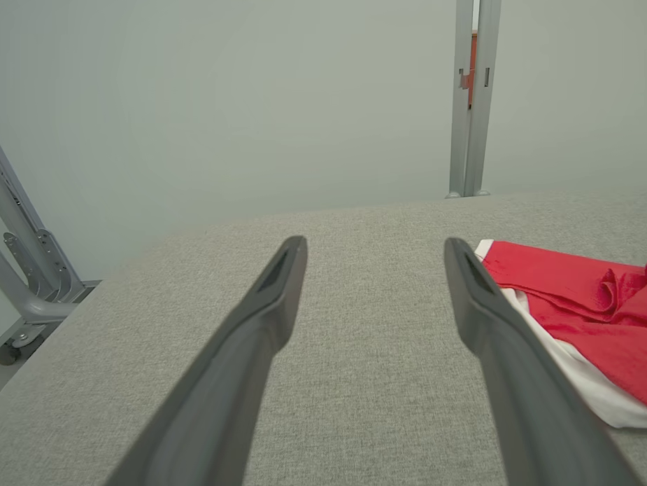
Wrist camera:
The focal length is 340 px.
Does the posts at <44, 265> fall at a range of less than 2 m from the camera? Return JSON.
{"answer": true}
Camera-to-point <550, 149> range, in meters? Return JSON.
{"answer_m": 0.681}
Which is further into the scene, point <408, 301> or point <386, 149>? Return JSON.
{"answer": "point <386, 149>"}
